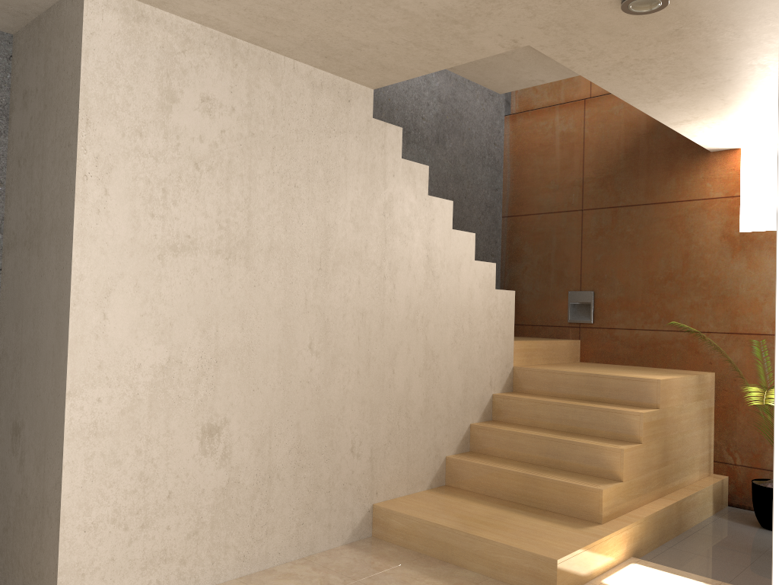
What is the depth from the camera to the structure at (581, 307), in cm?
559.2
